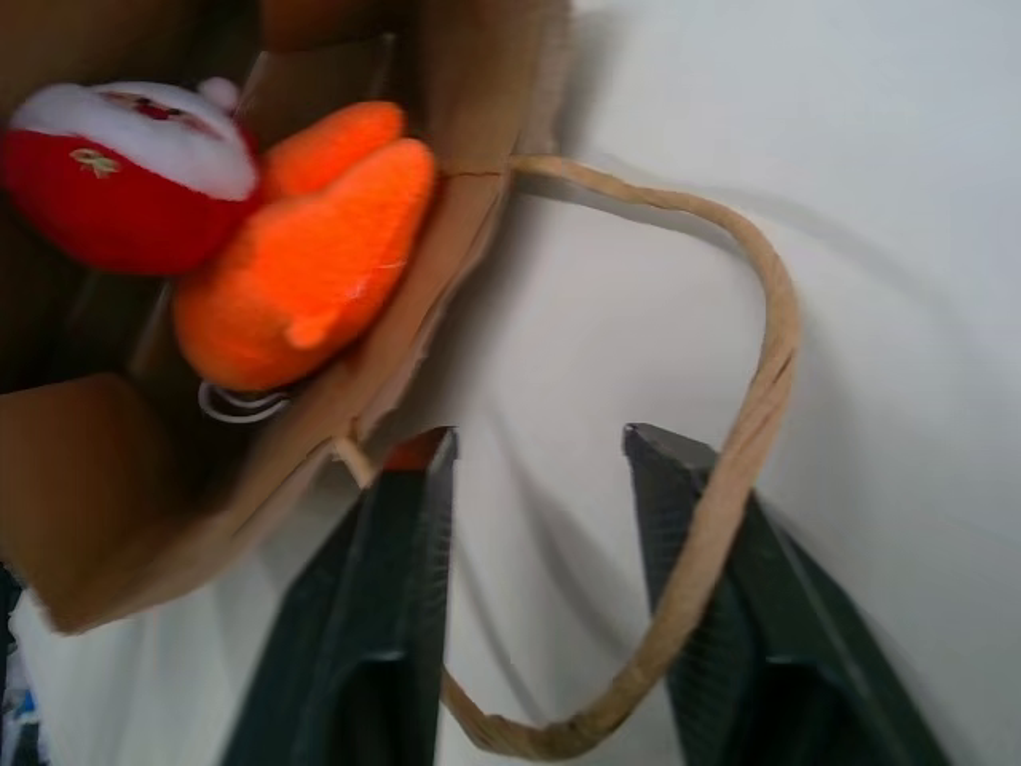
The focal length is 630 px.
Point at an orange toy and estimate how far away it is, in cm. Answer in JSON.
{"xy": [307, 275], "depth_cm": 16.3}
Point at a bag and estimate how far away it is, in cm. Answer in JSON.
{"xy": [86, 535], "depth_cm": 15.0}
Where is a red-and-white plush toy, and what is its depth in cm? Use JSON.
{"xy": [136, 174], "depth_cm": 15.7}
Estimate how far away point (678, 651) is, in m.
0.065
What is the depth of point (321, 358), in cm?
17.5
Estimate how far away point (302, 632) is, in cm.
6.2
